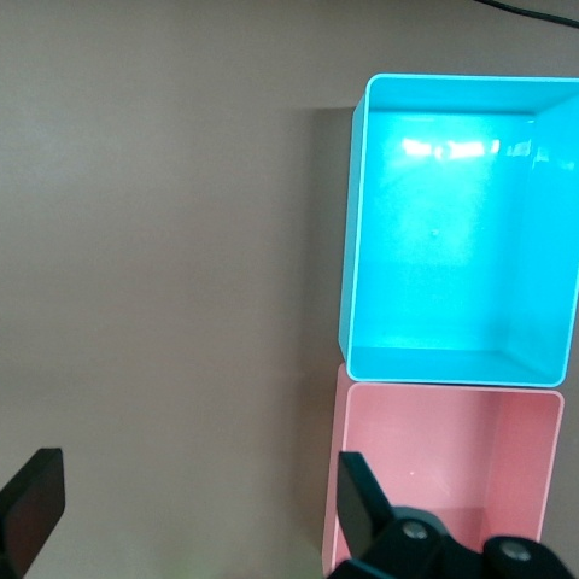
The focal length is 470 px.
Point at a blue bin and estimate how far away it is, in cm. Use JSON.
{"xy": [472, 180], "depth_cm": 57.4}
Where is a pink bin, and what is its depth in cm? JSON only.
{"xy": [462, 452], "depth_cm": 63.0}
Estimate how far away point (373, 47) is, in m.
0.550
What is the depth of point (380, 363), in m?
0.558
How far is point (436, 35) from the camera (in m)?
0.546
